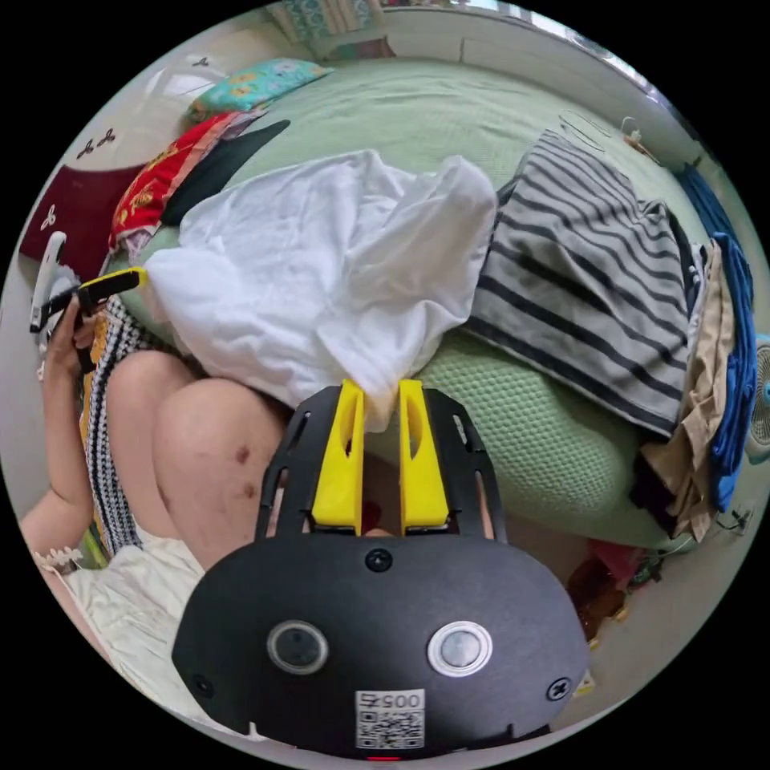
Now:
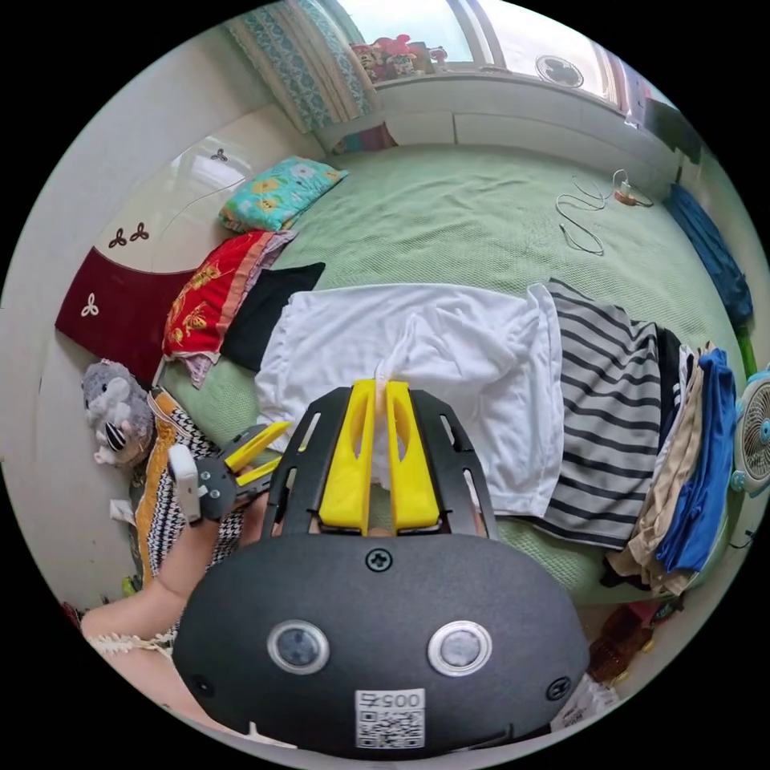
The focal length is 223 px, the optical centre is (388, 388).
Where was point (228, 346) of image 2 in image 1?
[169, 212]
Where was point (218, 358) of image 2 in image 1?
[157, 229]
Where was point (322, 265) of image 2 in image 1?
[286, 123]
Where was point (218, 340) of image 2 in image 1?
[161, 211]
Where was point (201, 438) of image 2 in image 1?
[132, 324]
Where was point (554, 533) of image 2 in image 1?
[586, 390]
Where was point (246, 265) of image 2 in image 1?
[205, 140]
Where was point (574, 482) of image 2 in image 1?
[604, 307]
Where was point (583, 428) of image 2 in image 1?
[602, 243]
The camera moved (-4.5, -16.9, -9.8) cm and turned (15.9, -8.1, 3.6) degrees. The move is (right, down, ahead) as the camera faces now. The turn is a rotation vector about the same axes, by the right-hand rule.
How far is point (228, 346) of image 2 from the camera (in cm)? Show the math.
Match in image 1: (169, 212)
Lens distortion: too large to triangulate
Depth by eye ≈ 52.6 cm
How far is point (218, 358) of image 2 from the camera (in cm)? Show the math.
Match in image 1: (157, 229)
Lens distortion: too large to triangulate
Depth by eye ≈ 55.0 cm
